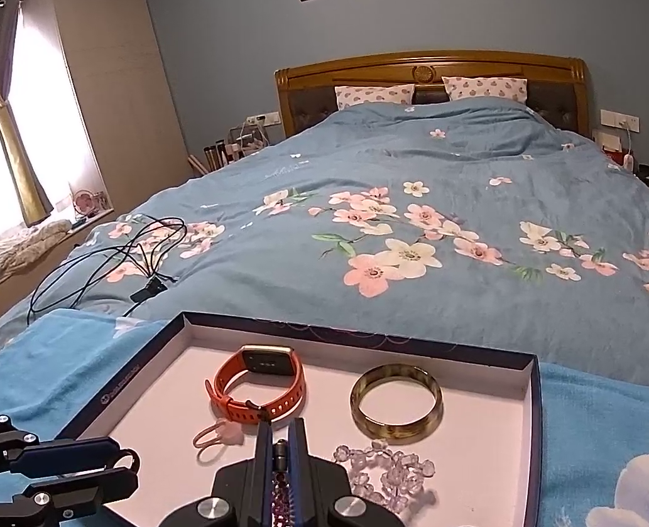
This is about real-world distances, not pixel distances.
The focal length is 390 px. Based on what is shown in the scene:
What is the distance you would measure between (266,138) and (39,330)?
2.303 m

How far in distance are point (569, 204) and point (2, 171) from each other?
9.317ft

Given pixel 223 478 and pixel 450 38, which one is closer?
pixel 223 478

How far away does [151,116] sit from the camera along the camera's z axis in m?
2.515

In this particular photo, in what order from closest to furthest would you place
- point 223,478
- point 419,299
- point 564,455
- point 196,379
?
point 223,478
point 564,455
point 196,379
point 419,299

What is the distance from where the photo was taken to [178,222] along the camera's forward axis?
1.062 m

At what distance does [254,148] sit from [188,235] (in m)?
1.689

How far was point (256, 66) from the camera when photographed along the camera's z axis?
2.331m

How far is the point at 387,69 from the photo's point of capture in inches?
77.20

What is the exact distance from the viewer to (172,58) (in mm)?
2501

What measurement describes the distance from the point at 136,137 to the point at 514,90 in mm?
2356

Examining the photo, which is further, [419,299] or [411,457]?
[419,299]

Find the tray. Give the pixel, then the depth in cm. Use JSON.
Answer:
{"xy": [533, 407], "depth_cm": 20.0}

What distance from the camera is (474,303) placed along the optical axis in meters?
0.449

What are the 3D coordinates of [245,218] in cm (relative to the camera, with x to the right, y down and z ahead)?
(-18.3, -10.9, 90.5)

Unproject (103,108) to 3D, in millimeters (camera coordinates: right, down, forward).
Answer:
(-1398, -1116, 2134)

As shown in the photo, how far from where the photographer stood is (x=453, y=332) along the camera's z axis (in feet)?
1.367

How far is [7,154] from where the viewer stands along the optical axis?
179.3 cm
